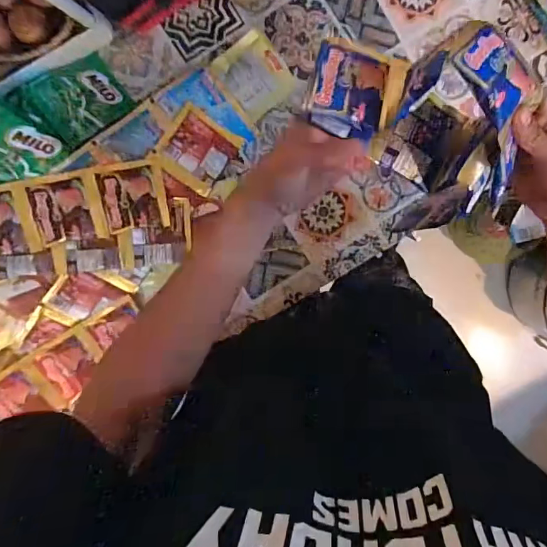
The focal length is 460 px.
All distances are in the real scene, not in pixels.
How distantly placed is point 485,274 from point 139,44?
1.259 m

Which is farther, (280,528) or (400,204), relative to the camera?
(400,204)

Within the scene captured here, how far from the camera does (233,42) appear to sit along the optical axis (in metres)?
0.580

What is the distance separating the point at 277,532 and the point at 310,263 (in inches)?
15.85

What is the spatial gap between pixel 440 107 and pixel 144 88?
0.398 meters

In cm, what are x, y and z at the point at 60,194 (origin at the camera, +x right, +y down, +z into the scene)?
(-25.3, -10.1, 60.3)

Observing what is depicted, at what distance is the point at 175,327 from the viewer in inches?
16.49

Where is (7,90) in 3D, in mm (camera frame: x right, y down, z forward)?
(-307, -220, 582)

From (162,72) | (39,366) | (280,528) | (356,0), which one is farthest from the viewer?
(39,366)

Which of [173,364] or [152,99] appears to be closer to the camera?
[173,364]

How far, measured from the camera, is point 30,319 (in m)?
0.656

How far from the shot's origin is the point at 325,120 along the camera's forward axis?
1.220ft

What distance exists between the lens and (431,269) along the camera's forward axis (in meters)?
1.601

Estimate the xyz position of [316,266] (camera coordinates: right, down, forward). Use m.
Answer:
(0.063, -0.012, 0.621)

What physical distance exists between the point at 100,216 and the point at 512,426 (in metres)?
1.115

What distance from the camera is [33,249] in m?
0.615

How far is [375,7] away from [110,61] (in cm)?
35.0

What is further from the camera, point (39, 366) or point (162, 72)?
point (39, 366)

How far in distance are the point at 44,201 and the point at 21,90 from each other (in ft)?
0.443

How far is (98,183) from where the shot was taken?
601mm

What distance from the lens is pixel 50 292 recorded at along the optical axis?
2.120 feet

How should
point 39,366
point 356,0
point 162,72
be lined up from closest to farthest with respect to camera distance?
point 356,0
point 162,72
point 39,366

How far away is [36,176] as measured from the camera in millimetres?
599
